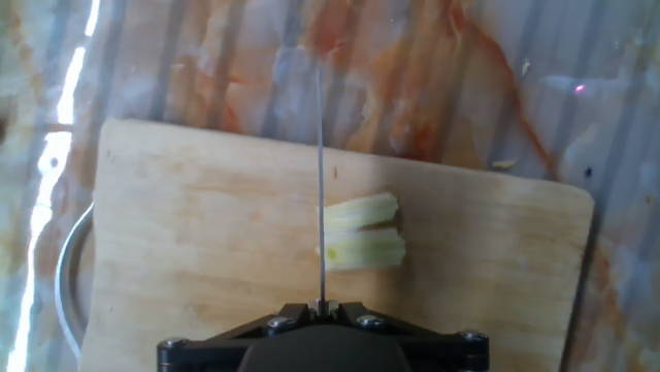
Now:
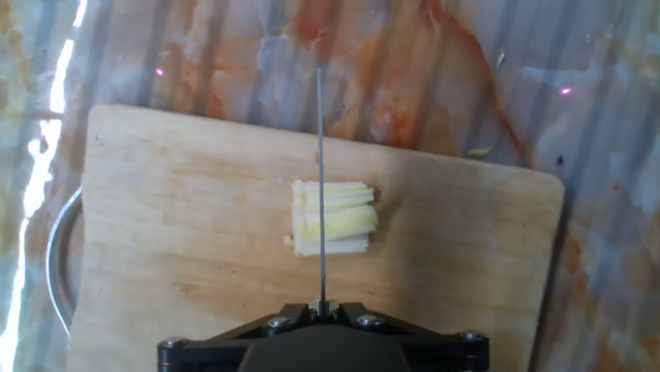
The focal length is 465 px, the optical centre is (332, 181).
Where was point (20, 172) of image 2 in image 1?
[28, 188]
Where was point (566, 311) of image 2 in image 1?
[596, 329]
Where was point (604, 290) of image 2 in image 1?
[635, 307]
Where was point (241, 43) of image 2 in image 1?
[256, 55]
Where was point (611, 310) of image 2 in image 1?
[642, 328]
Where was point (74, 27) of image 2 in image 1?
[86, 36]
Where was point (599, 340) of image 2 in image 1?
[630, 359]
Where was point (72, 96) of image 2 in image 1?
[83, 111]
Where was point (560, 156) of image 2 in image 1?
[589, 168]
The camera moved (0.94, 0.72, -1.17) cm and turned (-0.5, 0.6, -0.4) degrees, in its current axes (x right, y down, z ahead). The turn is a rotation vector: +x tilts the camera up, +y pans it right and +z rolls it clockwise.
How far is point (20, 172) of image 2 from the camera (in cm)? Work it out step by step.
In image 1: (28, 188)
Lens distortion: small
Corrected for the turn = (28, 188) rotated by (0.5, -0.6, 0.4) degrees = (21, 182)
Disparity in y = 182 - 172 = 10 px
Pixels from centre = 182 - 181 = 1 px
Depth = (focal length * move down - pixels from centre * move ahead) / disparity = (465 * 0.72 - 1 * (-1.17)) / 10 = (334.8 - (-1.17)) / 10 = 335.97 / 10 = 33.6 cm
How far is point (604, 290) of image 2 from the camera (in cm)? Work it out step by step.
In image 1: (635, 307)
Lens distortion: small
Corrected for the turn = (635, 307) rotated by (0.5, -0.6, 0.4) degrees = (627, 304)
Disparity in x = 627 - 604 = 23 px
Pixels from centre = 627 - 332 = 295 px
Depth = (focal length * move right - pixels from centre * move ahead) / disparity = (465 * 0.94 - 295 * (-1.17)) / 23 = (437.1 - (-345.15)) / 23 = 782.25 / 23 = 34.0 cm
